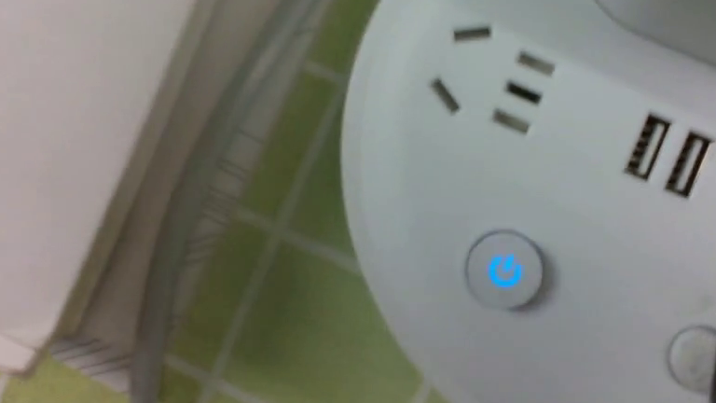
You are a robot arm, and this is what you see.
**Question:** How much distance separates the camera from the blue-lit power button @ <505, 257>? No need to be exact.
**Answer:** The blue-lit power button @ <505, 257> sits about 17 centimetres away.

